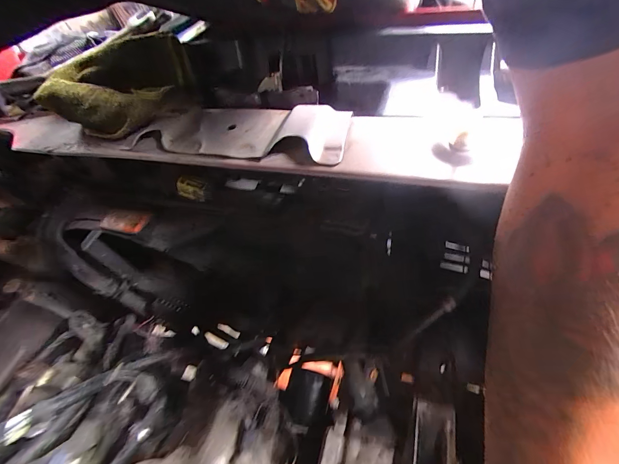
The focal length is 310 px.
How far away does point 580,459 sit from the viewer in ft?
0.302

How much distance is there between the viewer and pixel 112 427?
1.167 ft

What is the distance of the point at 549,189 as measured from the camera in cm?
12.3

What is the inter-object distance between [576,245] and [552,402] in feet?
0.173

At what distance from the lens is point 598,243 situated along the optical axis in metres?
0.099

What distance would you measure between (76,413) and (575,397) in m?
0.444

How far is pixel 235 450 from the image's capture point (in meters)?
0.385

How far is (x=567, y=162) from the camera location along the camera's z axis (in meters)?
0.117

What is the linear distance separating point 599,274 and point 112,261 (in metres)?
0.454

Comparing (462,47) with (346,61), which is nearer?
(462,47)

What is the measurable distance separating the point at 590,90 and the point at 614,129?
20 mm

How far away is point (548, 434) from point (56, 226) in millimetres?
449

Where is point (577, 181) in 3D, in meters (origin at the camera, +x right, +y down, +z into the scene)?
(0.097, -0.018, 0.112)

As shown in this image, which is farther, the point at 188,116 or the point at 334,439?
the point at 334,439

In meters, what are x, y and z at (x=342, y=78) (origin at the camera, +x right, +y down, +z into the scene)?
(0.032, -0.152, 0.304)

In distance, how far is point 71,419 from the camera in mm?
334

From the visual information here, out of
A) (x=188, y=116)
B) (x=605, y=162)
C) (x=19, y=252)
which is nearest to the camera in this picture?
(x=605, y=162)

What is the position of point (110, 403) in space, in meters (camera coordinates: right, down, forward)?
(-0.224, 0.192, 0.342)

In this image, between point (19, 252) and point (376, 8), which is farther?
point (19, 252)

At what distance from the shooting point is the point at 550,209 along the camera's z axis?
0.120 m

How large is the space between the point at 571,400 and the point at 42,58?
0.626 metres

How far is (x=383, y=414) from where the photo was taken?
1.258 ft

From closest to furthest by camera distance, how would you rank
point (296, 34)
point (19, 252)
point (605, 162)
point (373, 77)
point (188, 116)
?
point (605, 162) < point (188, 116) < point (373, 77) < point (296, 34) < point (19, 252)
